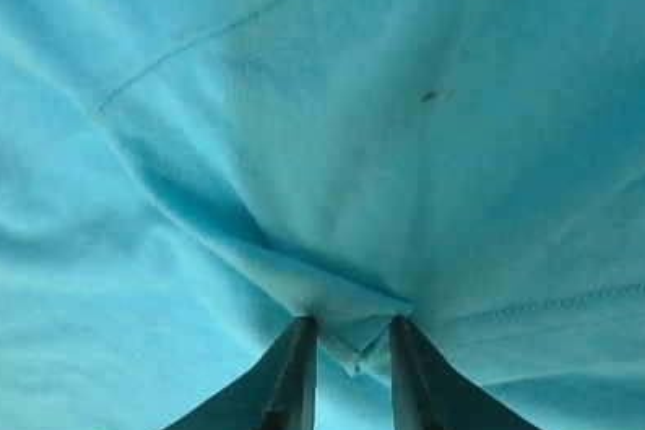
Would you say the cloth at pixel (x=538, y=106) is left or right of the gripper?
right
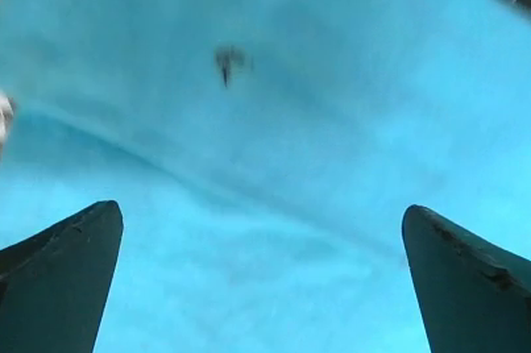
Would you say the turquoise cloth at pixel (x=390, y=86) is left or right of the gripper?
right
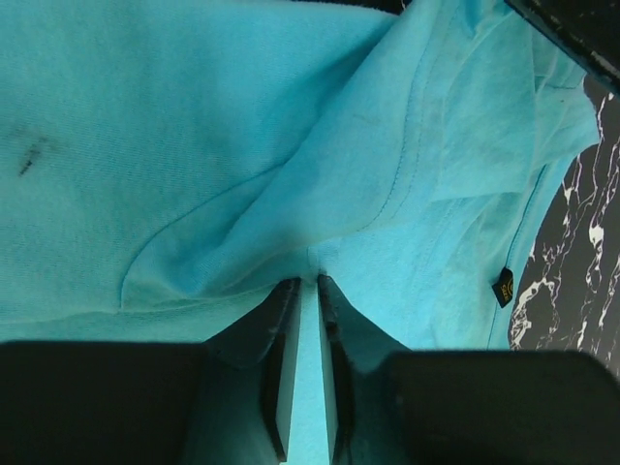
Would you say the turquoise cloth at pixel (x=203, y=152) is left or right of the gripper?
left
